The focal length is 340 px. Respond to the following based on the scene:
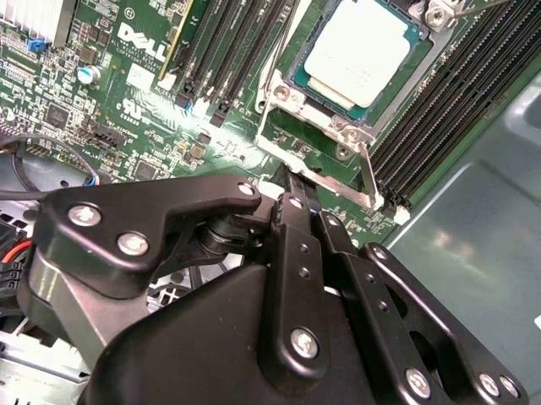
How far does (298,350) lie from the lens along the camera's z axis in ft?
0.198

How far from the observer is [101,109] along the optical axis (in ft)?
0.634

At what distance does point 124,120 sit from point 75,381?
153 millimetres

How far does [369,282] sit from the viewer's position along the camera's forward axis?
0.304 feet

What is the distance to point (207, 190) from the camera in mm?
102

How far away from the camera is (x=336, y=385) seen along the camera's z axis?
0.065m

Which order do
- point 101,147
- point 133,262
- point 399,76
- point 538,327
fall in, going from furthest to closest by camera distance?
point 101,147 → point 399,76 → point 538,327 → point 133,262

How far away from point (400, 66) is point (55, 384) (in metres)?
0.260

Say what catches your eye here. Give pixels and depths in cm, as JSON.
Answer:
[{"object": "cpu cover", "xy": [343, 129], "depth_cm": 19.1}, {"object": "silver locking lever", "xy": [368, 174], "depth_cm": 19.2}]

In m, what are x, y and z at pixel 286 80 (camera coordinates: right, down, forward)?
(0.009, -0.064, 0.179)

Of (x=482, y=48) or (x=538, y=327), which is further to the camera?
(x=482, y=48)

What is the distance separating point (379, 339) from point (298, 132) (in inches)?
5.65

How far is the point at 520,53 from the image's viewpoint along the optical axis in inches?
6.79

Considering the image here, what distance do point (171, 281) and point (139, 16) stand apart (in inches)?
7.08

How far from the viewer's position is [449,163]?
202 millimetres

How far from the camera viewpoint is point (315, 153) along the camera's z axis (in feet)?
0.669

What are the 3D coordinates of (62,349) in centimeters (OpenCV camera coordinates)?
(-11.6, 8.4, 18.5)
